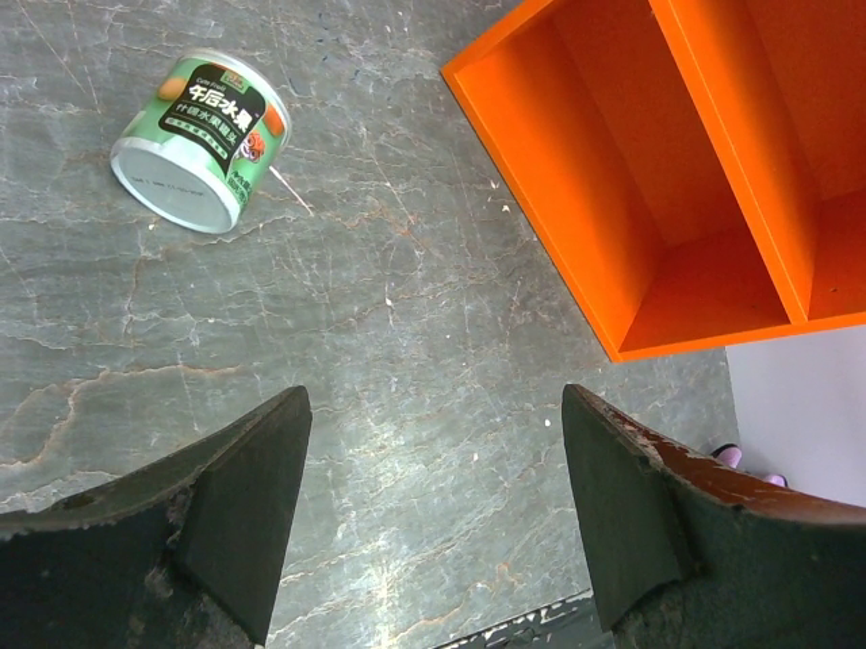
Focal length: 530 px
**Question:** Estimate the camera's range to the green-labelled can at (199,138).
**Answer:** 24.4 cm

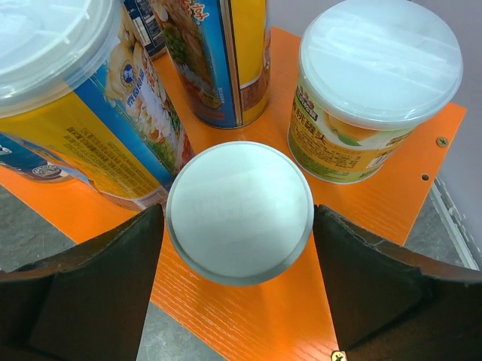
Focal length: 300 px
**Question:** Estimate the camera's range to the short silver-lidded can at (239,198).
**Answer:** 12.9 cm

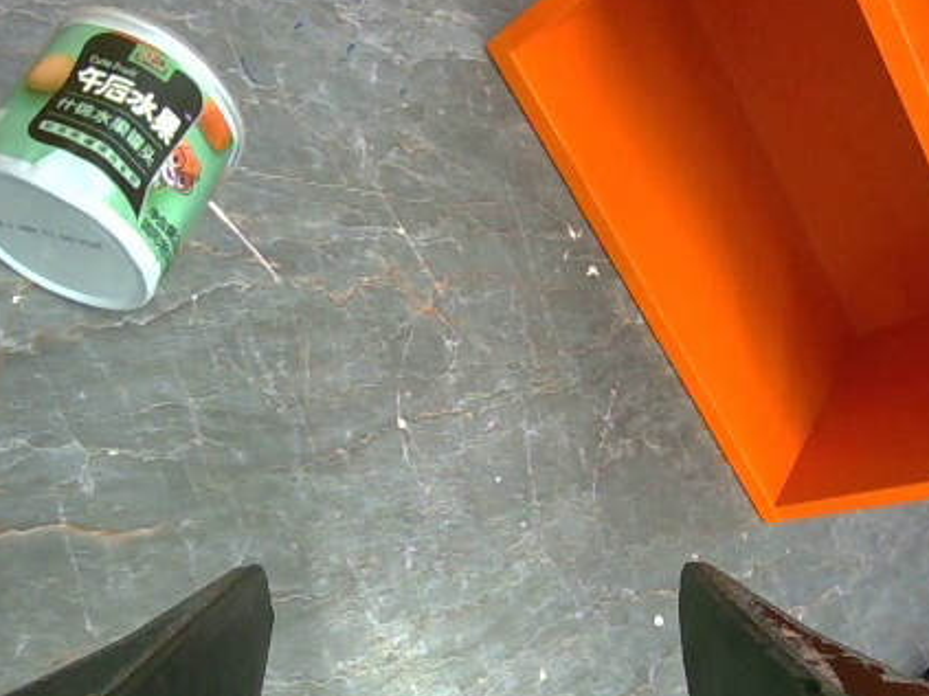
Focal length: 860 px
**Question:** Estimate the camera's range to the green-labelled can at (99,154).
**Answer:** 24.4 cm

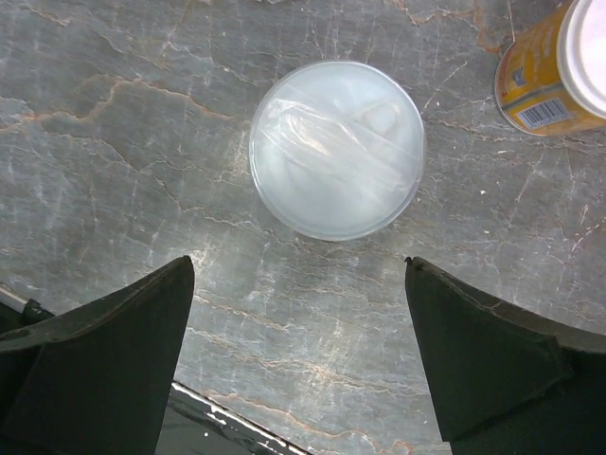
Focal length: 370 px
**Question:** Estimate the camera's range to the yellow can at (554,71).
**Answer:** 16.8 cm

